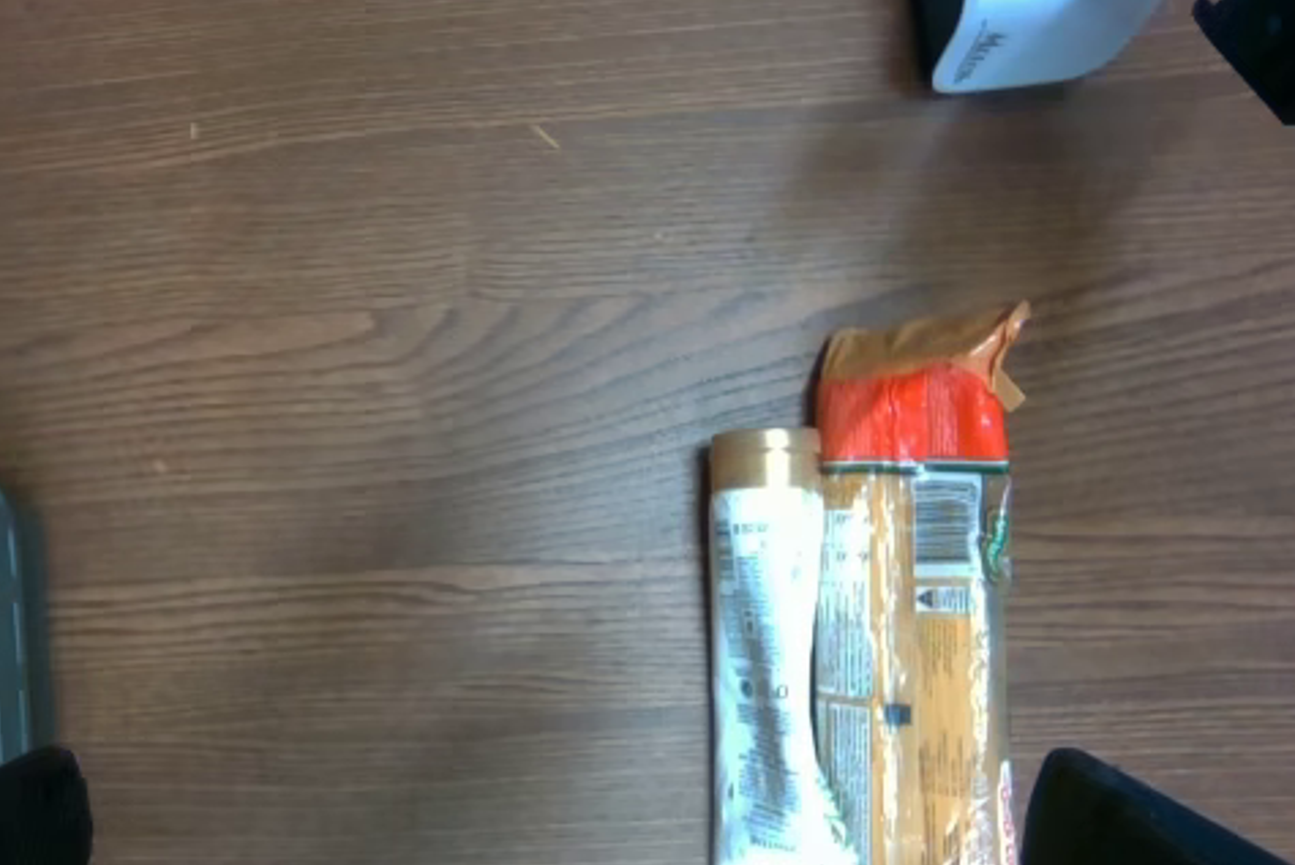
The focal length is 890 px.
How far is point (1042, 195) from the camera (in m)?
0.427
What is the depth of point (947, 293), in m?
0.423
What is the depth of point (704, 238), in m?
0.426
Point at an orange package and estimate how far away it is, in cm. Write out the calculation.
Position in the image: (917, 397)
Edge pixels: (816, 638), (998, 640)
Apparent size = sqrt((998 - 816)^2 + (640 - 638)^2) = 182 px
Physical size: about 7.2 cm
Depth = focal length * physical size / apparent size = 890 * 7.2 / 182 = 35.2 cm
